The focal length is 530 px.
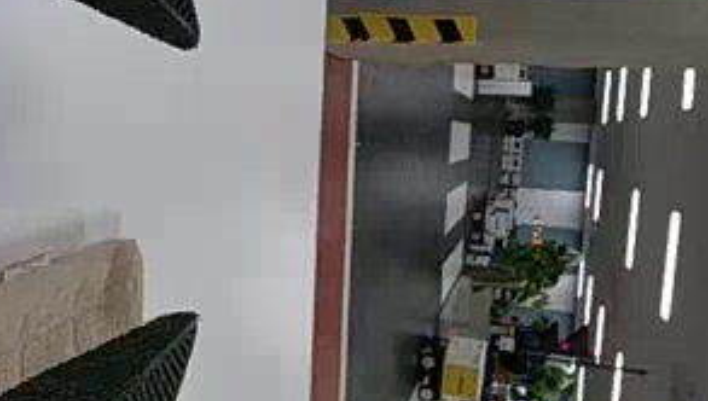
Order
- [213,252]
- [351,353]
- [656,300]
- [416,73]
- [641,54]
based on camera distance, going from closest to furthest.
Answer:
[213,252], [641,54], [351,353], [416,73], [656,300]

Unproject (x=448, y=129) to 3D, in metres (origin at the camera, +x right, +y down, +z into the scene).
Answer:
(1.163, -0.877, 6.312)

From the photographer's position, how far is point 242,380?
49.4 cm

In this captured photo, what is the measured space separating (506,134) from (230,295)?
12.322 m

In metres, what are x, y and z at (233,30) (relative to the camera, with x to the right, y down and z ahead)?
(-0.097, -0.139, 0.430)

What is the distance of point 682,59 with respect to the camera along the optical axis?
209.2 cm

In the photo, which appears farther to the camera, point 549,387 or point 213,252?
point 549,387

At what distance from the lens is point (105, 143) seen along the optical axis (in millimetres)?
324

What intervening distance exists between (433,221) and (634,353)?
3.919 metres

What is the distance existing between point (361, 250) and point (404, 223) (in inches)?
47.39

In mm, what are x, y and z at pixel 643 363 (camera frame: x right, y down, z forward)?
(3866, 2182, 6680)

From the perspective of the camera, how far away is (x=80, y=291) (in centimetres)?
30.6

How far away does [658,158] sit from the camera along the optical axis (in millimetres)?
6669

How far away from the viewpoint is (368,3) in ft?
6.680

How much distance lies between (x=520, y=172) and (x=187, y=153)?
12007 millimetres

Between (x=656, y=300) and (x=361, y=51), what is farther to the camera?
(x=656, y=300)

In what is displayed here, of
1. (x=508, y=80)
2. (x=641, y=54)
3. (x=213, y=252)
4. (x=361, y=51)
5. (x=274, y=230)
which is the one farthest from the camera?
(x=508, y=80)

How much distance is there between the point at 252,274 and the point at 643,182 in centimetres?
823.0

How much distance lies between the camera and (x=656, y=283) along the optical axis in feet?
20.857

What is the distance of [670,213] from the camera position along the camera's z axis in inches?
233.21

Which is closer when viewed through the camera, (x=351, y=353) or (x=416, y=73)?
(x=351, y=353)

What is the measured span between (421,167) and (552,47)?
9.979ft

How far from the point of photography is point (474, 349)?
5629 millimetres
